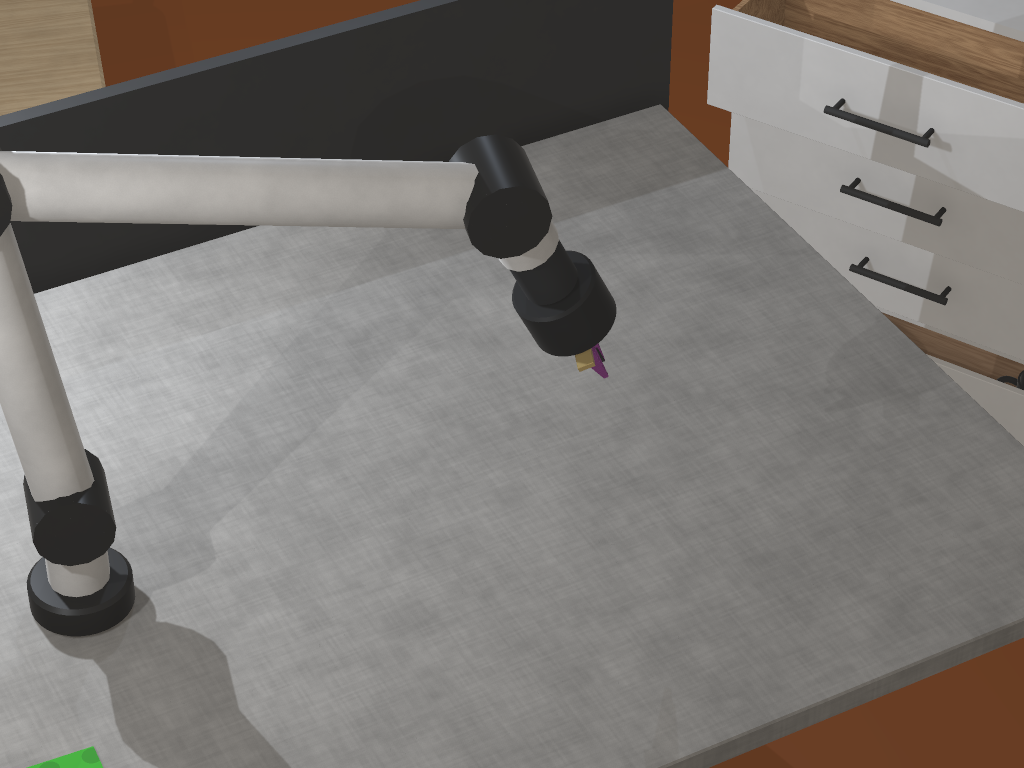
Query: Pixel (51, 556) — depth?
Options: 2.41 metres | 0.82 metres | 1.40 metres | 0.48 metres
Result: 2.41 metres
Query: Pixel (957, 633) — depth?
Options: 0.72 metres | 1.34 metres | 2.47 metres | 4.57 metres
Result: 2.47 metres
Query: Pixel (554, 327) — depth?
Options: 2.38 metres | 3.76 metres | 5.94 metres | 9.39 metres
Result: 2.38 metres
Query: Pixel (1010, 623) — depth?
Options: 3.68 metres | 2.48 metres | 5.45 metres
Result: 2.48 metres
